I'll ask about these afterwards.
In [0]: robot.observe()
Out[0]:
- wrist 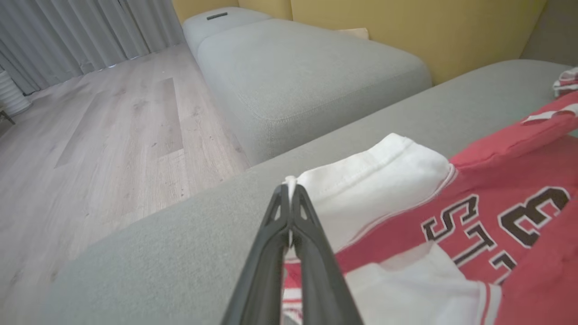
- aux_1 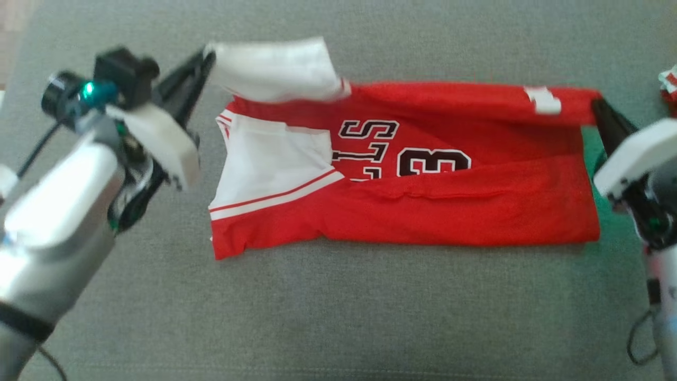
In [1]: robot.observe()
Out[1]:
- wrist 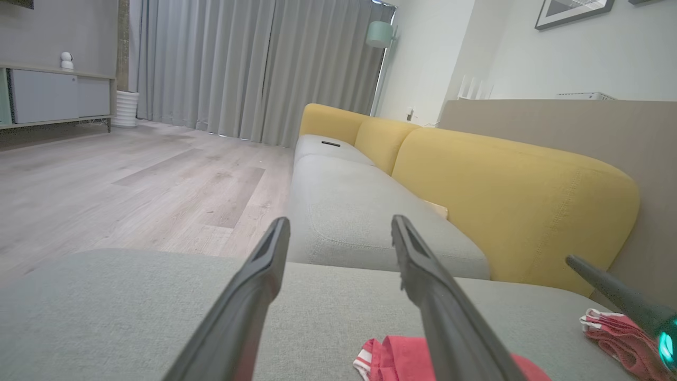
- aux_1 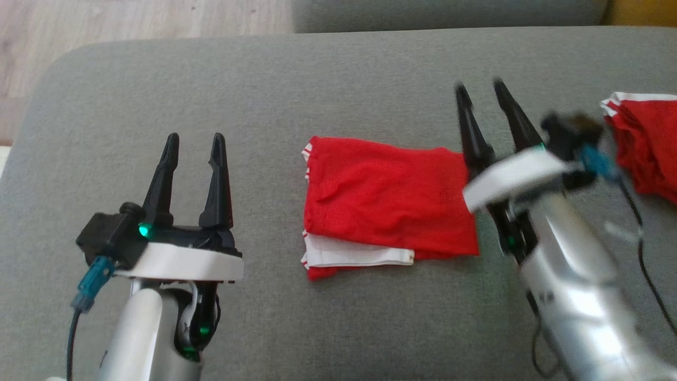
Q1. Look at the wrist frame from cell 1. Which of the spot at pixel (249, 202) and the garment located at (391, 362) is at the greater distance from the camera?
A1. spot at pixel (249, 202)

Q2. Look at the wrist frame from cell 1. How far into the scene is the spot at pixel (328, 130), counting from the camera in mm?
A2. 2840

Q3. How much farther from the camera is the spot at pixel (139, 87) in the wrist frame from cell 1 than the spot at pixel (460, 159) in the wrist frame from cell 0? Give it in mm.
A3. 2921

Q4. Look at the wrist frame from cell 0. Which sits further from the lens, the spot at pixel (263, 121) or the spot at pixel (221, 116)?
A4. spot at pixel (221, 116)

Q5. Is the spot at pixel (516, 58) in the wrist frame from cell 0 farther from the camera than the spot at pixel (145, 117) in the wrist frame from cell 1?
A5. no

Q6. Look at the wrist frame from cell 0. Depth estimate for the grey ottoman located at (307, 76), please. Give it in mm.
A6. 591

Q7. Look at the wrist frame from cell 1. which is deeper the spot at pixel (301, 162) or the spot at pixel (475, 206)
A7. spot at pixel (301, 162)

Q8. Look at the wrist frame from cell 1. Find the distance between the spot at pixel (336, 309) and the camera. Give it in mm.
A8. 345

